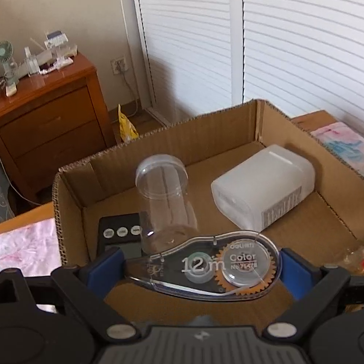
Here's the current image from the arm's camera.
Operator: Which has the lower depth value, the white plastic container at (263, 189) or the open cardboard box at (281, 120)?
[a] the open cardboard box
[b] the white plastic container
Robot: b
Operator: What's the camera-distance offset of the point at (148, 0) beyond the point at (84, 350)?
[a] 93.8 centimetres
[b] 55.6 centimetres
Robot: a
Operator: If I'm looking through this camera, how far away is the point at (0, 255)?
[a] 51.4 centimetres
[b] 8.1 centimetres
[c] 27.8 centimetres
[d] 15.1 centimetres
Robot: c
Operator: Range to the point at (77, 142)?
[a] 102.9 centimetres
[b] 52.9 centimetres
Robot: a
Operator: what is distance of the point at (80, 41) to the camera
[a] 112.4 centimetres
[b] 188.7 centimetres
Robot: a
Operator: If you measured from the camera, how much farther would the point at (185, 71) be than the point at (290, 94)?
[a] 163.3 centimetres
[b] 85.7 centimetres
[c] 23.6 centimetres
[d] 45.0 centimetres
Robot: d
